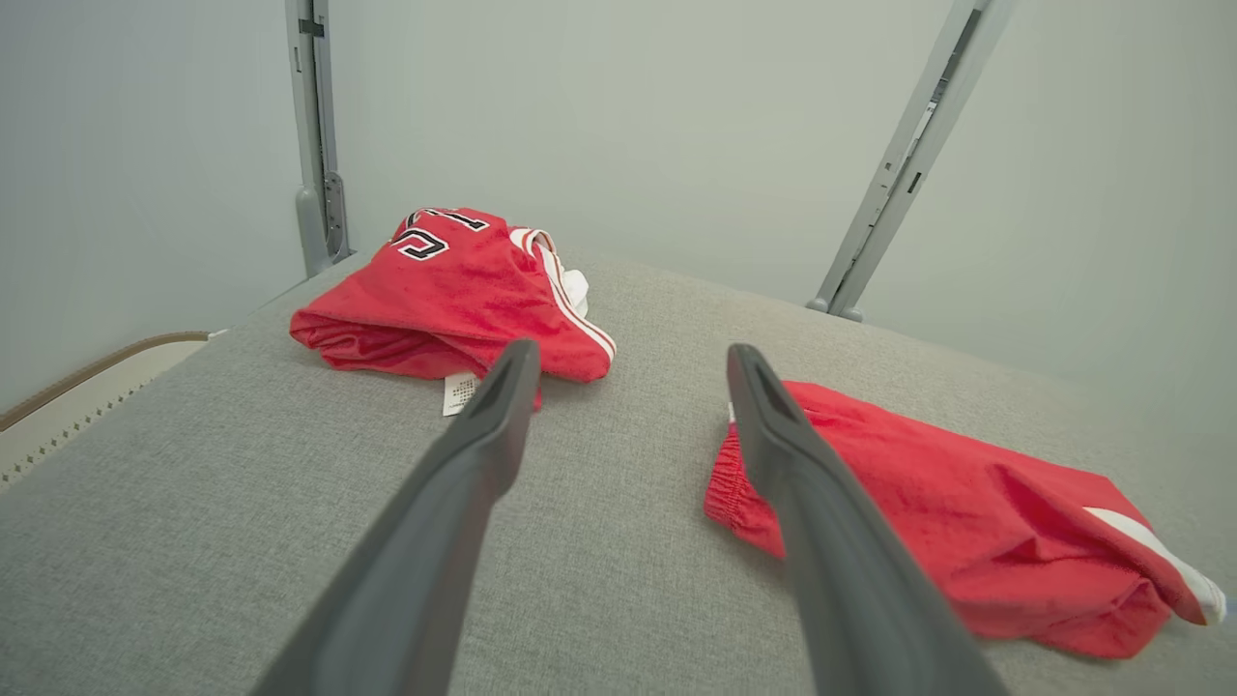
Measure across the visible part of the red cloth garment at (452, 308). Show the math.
True size ≈ 11.1 cm
Opposite edges: (451, 373), (454, 208)
Apparent size = √((454 - 451)² + (373 - 208)²) = 165 px
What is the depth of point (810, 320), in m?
0.505
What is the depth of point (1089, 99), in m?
0.681
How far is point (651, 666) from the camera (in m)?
0.203
